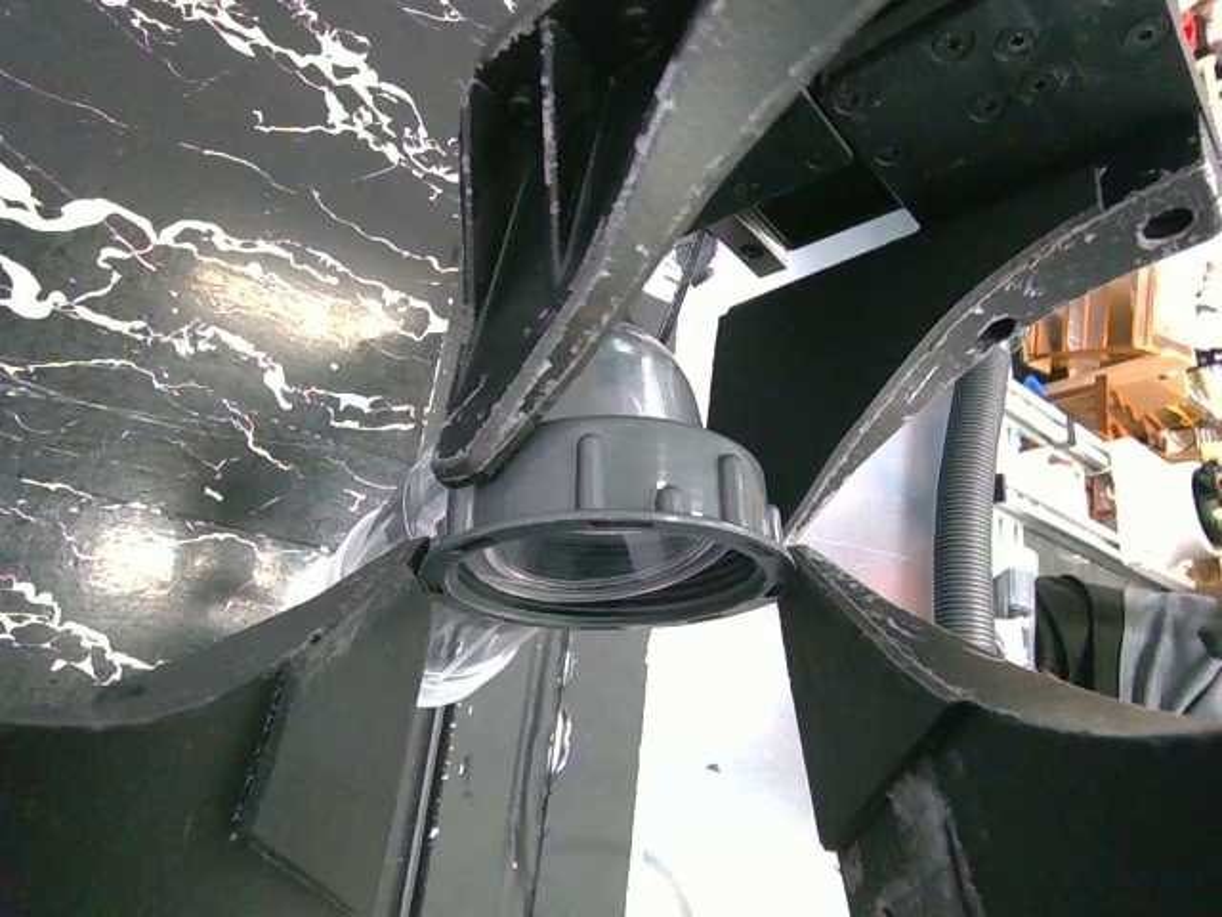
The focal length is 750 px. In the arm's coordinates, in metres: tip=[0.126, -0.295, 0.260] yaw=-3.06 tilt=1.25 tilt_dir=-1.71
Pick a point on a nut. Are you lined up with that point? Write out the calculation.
Nut: at (602, 526)
Where the gripper would land if lowered vertically: (604, 562)
Error right in the picture ≈ -0.022 m
Error up in the picture ≈ -0.002 m
Picture right, in the arm's axes = (cos(yaw), sin(yaw)) = (cos(-3.06), sin(-3.06)) = (-0.997, -0.082)
Picture up, in the arm's axes = (-sin(yaw), cos(yaw)) = (0.082, -0.997)
Move = error right · picture right + error up · picture up = -0.022 · (-0.997, -0.082) + (-0.002) · (0.082, -0.997) = (0.022, 0.004) m
Target = tip + move = (0.126, -0.295) + (0.022, 0.004) = (0.148, -0.291) m
Distance to move = √(0.022² + 0.004²) = 0.022 m
Lined up (within 0.02 m)? 0.022 ≥ 0.02, so no
